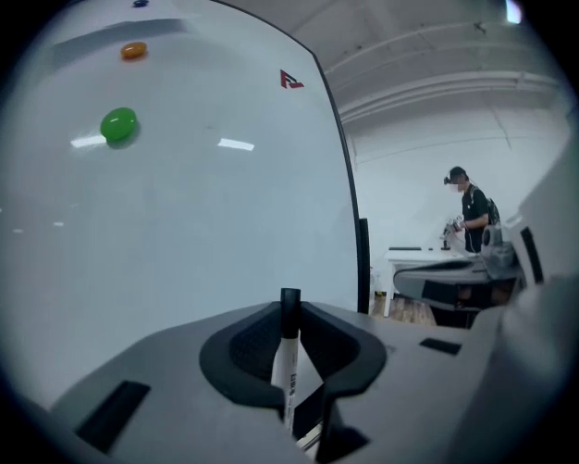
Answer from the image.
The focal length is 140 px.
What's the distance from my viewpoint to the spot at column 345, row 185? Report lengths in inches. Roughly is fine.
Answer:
10
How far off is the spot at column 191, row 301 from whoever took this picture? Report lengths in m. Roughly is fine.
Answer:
0.09
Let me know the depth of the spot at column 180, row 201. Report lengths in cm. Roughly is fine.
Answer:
9
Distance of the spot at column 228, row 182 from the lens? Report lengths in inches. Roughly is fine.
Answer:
4
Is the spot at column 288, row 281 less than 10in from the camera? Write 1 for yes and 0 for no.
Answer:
1
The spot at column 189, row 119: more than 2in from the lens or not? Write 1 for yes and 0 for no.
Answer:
1
